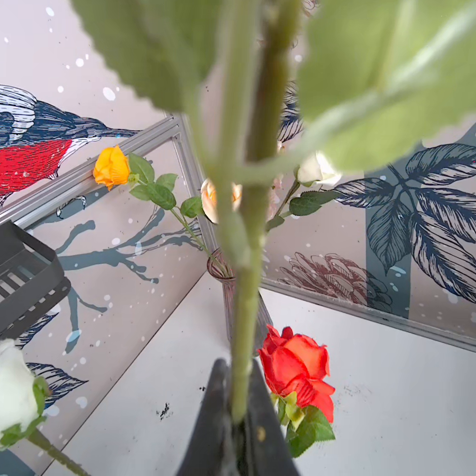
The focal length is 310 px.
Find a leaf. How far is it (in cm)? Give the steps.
Position in the image: (442, 257)
Endpoints: (435, 281), (467, 252)
Size in the image = √((467 − 435)² + (281 − 252)²) = 43 px
True size ≈ 8.1 cm
Depth = focal length × true size / size in the image = 310 × 8.1 / 43 = 58.4 cm
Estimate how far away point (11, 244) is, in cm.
45.6
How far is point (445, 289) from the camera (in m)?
0.599
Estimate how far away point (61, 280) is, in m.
0.410
